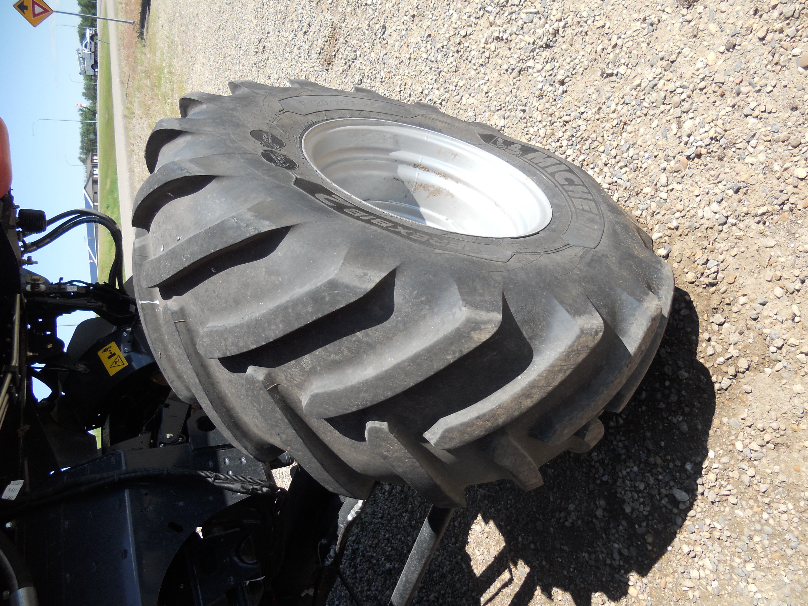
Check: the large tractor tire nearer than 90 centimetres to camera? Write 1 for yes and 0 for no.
0

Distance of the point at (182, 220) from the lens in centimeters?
~198 centimetres

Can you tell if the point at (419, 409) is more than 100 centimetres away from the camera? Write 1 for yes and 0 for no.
1

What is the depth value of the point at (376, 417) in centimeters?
~178 centimetres

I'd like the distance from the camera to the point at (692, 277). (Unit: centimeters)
~262 centimetres

